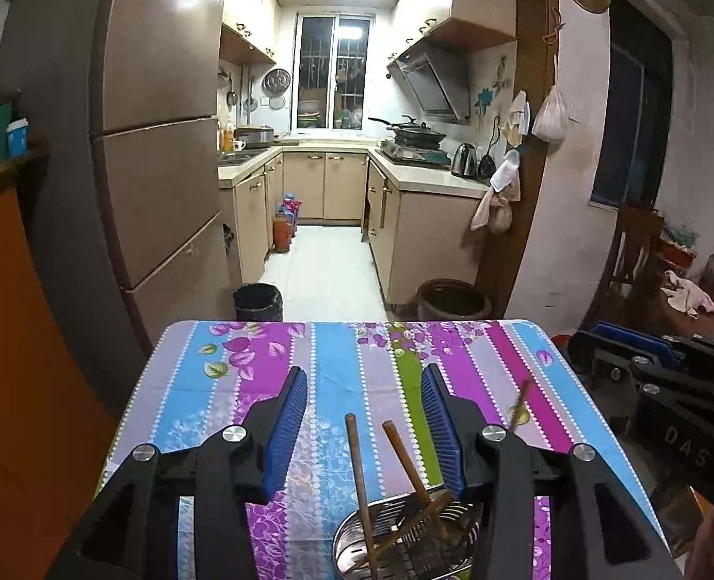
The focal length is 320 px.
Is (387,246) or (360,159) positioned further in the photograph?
(360,159)

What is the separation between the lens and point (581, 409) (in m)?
0.422

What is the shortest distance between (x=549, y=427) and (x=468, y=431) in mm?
452

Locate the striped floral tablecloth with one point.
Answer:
[342,377]

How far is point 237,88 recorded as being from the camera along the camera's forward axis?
8.236ft

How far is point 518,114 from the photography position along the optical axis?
1.131m

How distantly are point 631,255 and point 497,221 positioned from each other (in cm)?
98.9

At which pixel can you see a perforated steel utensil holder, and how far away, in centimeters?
(405, 551), 25.4 centimeters

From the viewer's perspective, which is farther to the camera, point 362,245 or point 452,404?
point 362,245

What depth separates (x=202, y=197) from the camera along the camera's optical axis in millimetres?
903

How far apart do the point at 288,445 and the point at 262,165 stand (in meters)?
2.183

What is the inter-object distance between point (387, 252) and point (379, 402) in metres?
1.459

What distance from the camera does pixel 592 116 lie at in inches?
40.15

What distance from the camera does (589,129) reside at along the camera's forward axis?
1054mm

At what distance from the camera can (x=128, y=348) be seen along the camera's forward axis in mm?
687

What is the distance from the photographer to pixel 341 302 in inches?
78.98

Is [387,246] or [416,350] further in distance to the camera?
[387,246]

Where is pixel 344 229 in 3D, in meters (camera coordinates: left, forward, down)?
(0.124, 3.058, -0.587)

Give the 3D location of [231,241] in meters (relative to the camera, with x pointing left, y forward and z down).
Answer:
(0.653, 1.557, -0.255)
